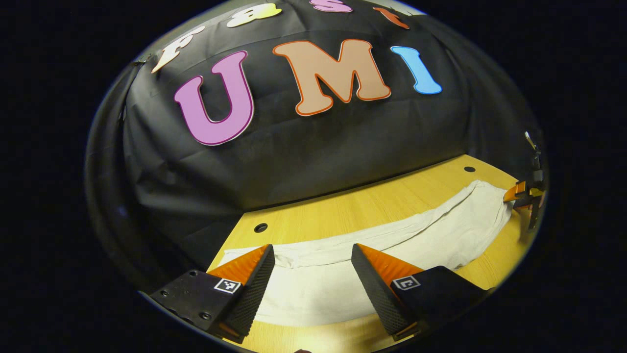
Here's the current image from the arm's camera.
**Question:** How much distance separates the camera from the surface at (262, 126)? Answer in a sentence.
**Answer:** The camera is separated from the surface at (262, 126) by 41 cm.

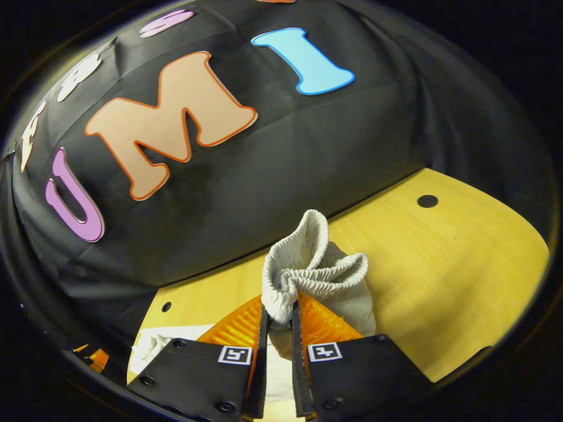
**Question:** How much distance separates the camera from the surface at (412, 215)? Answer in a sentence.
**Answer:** The camera is separated from the surface at (412, 215) by 37 cm.

